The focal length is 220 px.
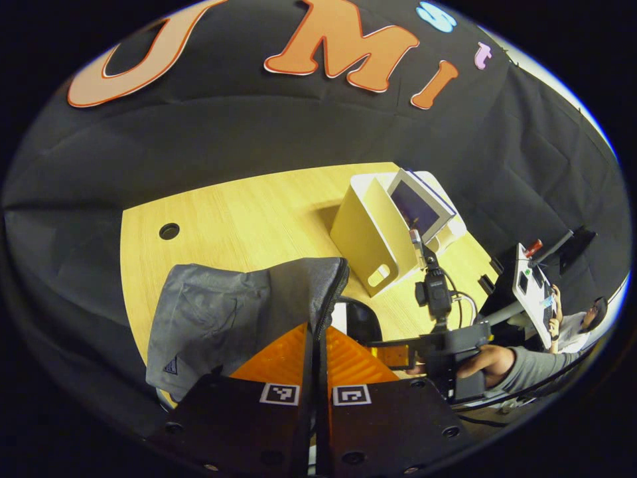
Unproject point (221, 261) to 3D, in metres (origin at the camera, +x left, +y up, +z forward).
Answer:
(0.215, -0.057, 0.433)

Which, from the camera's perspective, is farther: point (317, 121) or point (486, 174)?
point (486, 174)

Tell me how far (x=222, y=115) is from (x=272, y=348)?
51.3 cm

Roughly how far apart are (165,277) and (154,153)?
334 mm

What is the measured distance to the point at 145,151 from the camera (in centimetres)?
33.4

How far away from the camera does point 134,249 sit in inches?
14.98

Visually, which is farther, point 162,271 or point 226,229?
point 226,229

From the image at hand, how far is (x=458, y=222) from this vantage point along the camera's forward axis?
53.9 cm

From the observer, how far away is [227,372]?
0.277 meters

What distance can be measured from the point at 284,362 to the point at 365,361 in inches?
1.67

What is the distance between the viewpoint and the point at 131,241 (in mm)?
388

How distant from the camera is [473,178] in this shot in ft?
2.915

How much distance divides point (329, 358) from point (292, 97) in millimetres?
560

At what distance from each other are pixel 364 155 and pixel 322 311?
0.798 m

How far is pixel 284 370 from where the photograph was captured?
0.084 meters

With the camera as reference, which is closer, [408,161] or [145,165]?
[145,165]

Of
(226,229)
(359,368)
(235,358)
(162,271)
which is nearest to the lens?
(359,368)

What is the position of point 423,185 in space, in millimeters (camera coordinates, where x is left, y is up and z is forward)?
(-228, 133, 410)

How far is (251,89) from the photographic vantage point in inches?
13.27

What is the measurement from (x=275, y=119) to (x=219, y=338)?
0.573 m

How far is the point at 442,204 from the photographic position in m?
0.379

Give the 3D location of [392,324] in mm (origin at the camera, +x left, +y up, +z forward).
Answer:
(-176, -229, 442)

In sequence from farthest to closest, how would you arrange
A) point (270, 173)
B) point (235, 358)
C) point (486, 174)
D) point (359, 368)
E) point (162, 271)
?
point (486, 174), point (270, 173), point (162, 271), point (235, 358), point (359, 368)
